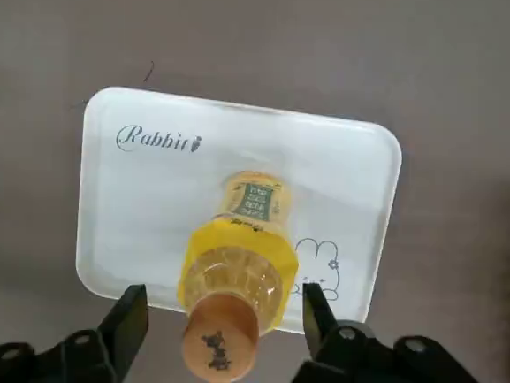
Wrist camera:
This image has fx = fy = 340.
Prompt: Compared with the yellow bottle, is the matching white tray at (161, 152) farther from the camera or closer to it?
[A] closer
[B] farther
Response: [B] farther

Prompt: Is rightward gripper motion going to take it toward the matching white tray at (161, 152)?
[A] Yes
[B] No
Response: [B] No

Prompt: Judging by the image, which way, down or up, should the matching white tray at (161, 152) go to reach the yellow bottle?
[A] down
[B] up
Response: [A] down

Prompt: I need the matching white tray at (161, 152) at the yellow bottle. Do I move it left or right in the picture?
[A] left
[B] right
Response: [B] right

